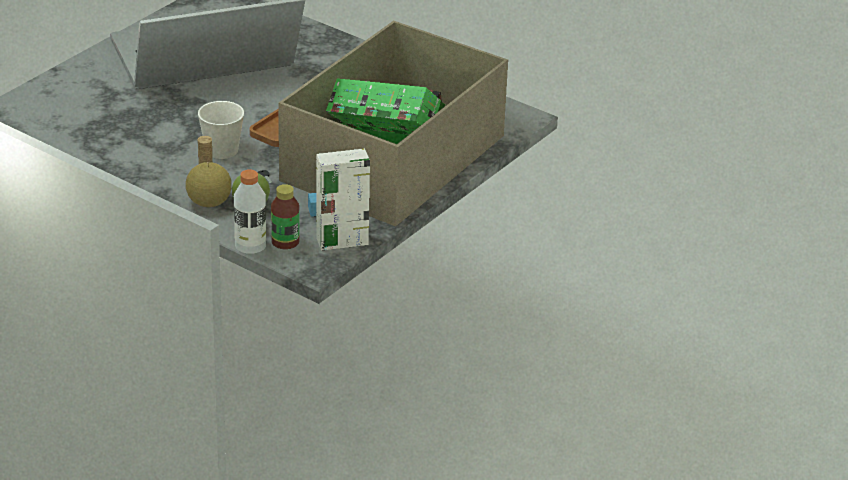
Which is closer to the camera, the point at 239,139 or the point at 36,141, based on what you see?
the point at 36,141

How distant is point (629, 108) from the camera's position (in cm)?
559.4

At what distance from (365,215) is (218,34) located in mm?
605

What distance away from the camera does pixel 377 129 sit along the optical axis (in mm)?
3984

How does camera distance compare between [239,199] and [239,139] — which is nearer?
[239,199]

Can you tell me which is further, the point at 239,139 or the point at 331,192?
the point at 239,139

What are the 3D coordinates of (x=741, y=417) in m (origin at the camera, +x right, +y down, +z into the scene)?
(0.682, 0.381, 4.551)

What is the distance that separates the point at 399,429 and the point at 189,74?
88.2 cm

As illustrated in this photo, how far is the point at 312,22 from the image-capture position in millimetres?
4448

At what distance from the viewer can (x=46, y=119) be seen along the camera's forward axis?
4.100m

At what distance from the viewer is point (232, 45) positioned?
4178mm

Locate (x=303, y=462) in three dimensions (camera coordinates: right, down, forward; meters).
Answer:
(-0.250, 0.461, 4.388)

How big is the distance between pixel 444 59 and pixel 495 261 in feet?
3.308

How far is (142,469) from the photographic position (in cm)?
373.1

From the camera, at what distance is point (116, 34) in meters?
4.357

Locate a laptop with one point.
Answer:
[210,43]

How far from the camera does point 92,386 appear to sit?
3.708 meters

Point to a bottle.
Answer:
(250, 214)

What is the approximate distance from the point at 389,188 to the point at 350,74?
33.1 cm
